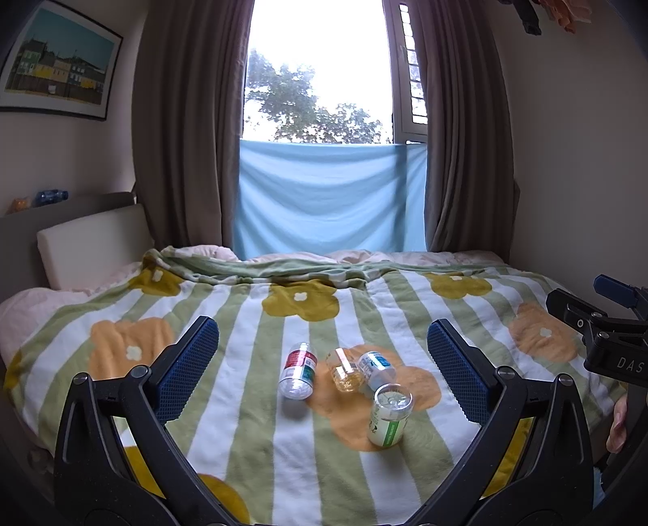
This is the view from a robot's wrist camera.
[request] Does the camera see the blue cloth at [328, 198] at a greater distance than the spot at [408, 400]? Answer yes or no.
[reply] Yes.
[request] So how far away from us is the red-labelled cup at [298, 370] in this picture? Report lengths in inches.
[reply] Roughly 16.8 in from the viewpoint.
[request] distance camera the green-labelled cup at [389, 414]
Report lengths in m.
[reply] Around 0.284 m.
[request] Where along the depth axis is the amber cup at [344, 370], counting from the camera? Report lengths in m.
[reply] Roughly 0.442 m from the viewpoint.
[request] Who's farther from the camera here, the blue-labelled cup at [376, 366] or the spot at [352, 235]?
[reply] The spot at [352, 235] is further away.
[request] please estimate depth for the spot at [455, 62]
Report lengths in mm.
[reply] Somewhere near 948 mm.
